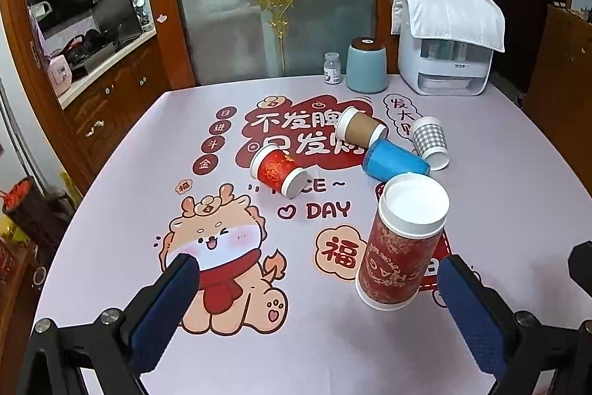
If the robot pushed the teal canister sideways toward the small red cup at pixel (271, 166), would it push to the right or left, as seen by the camera?
left
First claim: the blue cup at pixel (386, 160) is nearer the camera than the teal canister. Second claim: the teal canister is nearer the camera than the blue cup at pixel (386, 160). Which is true, the first claim or the second claim?
the first claim
If someone looked at this image through the back of the sheet, on which side of the blue cup at pixel (386, 160) would they see the small red cup at pixel (271, 166), left or right?
right
Mirror this picture across its horizontal midline: is the blue cup at pixel (386, 160) now right or left of centre?
right
Moving at the same steady speed straight from the camera, which could the gripper reach first, the small white bottle at pixel (333, 69) or the blue cup at pixel (386, 160)?
the blue cup
